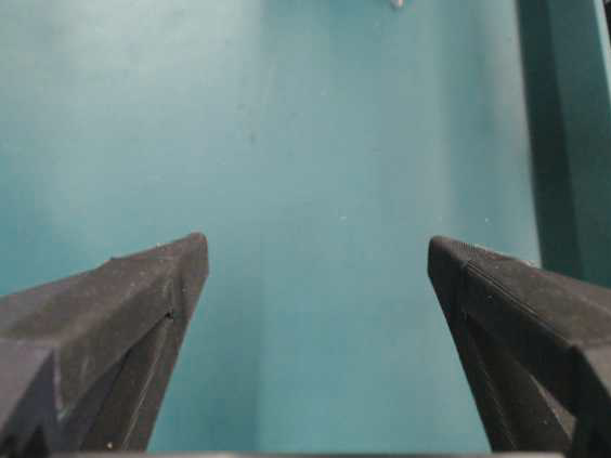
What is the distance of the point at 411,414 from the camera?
0.694ft

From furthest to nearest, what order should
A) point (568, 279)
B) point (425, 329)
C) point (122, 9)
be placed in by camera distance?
point (122, 9) → point (425, 329) → point (568, 279)

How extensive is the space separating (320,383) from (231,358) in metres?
0.03

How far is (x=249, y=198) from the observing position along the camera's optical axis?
23.9 cm

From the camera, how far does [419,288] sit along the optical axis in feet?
0.75

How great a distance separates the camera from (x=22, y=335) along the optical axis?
9.7cm

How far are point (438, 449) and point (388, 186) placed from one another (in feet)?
0.29

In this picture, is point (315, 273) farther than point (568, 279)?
Yes

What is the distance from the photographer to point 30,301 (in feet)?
0.38

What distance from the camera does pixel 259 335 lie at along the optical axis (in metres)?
0.22

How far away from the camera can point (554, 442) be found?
0.12 meters

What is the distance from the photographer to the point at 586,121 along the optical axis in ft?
0.84

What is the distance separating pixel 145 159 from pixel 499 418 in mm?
161

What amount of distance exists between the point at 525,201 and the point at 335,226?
0.222 feet

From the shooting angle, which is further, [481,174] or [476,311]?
[481,174]

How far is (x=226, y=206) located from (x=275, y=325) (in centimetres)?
4.6

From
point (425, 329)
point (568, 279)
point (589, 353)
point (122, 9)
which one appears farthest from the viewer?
point (122, 9)

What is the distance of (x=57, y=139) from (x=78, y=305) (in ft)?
0.49

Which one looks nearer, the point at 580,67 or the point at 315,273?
the point at 315,273

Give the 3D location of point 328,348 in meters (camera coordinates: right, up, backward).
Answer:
(0.007, -0.038, -0.219)

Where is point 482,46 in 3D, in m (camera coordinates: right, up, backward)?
(0.069, 0.071, -0.268)

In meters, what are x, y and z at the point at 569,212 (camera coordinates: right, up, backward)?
(0.092, 0.006, -0.240)

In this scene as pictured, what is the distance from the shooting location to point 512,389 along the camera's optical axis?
5.14 inches
